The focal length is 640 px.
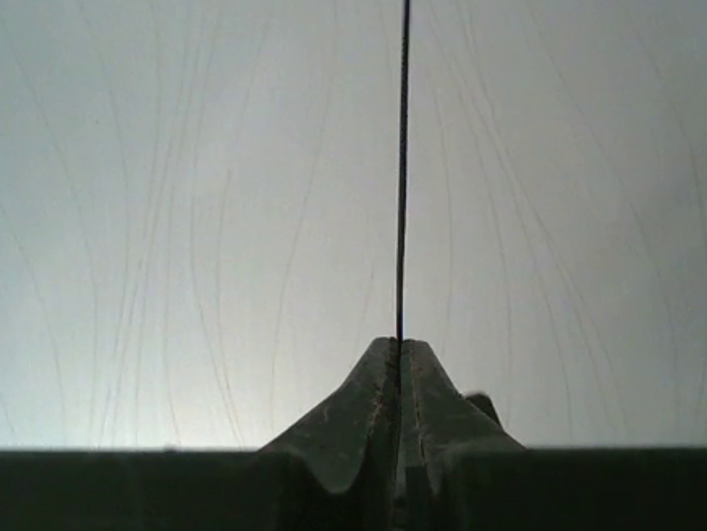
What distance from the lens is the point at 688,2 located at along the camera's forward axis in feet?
2.264

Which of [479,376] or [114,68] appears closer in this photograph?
[479,376]

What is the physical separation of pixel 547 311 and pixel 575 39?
1.023 ft

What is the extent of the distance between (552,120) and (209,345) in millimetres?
475

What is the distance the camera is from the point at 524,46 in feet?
2.349

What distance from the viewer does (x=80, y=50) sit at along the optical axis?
80.1cm

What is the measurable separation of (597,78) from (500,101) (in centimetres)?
11.2

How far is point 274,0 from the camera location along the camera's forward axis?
2.508 ft

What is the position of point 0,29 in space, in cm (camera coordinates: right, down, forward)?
(-43.3, -29.0, 81.8)

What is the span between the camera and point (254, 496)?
3.3 centimetres

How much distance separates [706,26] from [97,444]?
2.817ft

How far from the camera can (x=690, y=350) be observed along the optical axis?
0.673 meters

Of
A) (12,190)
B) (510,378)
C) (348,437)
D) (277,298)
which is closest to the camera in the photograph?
(348,437)

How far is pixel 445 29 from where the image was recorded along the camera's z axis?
73.1 cm

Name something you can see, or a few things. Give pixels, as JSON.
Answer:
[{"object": "zip tie", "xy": [403, 125]}]

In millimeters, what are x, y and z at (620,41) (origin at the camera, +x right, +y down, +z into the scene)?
(303, -255, 700)

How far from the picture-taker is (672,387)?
67.5 cm
